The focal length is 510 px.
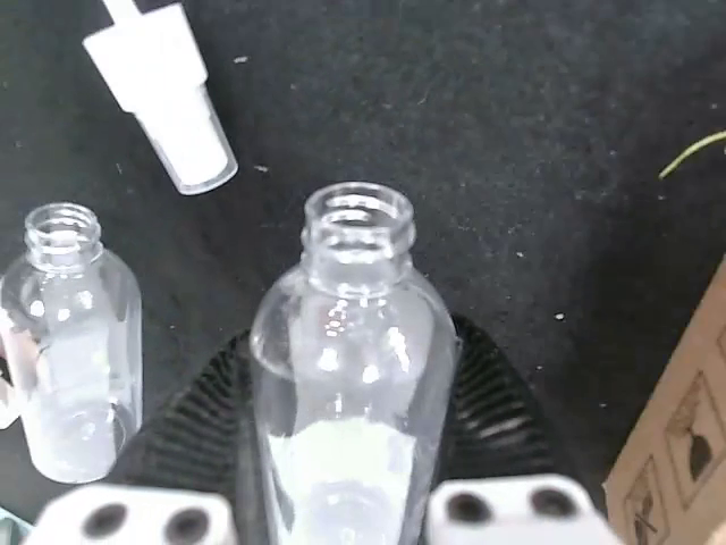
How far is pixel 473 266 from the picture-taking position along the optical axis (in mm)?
146

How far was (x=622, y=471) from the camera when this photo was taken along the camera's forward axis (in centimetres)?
16.3

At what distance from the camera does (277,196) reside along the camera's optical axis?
14.8 cm

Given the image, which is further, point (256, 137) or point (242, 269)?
point (242, 269)

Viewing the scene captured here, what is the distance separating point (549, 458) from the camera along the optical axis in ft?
0.286

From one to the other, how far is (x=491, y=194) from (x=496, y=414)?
0.195 feet

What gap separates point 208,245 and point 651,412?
14.2 centimetres

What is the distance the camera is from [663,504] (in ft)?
0.425

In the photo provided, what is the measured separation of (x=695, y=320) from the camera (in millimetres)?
137

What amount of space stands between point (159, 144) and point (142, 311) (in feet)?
0.243

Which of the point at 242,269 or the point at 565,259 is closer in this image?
the point at 565,259

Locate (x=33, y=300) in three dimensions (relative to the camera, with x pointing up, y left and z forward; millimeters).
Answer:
(-10, 95, 152)

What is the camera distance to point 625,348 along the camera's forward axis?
149 millimetres

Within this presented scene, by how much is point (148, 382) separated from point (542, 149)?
16.6 cm

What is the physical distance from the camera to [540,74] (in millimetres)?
117

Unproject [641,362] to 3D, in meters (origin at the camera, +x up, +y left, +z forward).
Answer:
(-0.028, -0.083, 0.150)

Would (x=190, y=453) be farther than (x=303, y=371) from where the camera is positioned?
No

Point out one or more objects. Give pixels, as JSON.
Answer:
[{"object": "clear uncapped bottle", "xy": [355, 283]}]
